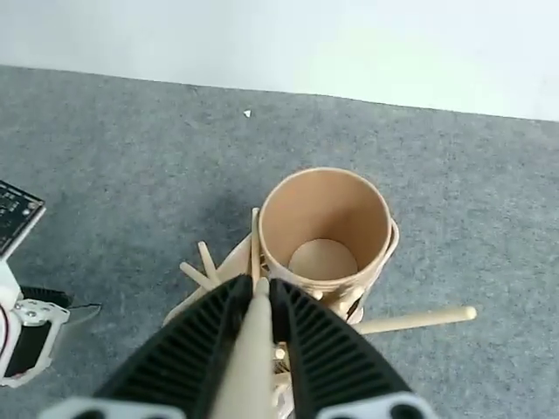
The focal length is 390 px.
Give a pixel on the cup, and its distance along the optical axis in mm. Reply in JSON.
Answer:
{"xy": [323, 226], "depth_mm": 287}

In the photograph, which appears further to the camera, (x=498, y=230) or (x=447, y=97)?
(x=447, y=97)

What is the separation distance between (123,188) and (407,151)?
339 millimetres

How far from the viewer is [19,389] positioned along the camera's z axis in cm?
34.5

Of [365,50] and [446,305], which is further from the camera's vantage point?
[365,50]

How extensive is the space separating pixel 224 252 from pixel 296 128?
190 mm

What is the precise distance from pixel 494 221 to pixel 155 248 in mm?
363

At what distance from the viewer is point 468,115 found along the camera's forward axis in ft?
1.660

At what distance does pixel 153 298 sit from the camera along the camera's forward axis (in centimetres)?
38.7

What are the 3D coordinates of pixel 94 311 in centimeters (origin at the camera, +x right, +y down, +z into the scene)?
(-18.5, 9.6, 37.8)

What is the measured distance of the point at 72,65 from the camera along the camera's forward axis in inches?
22.20

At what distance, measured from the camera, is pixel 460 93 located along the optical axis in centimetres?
48.8

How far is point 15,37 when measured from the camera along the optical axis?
0.538 meters

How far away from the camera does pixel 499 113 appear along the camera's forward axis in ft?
1.647

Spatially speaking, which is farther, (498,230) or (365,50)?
(365,50)

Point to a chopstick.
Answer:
(255, 335)

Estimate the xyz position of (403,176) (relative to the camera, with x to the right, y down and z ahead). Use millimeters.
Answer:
(133, -39, 458)

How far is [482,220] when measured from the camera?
42.6 centimetres

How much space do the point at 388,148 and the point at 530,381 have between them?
0.910 feet
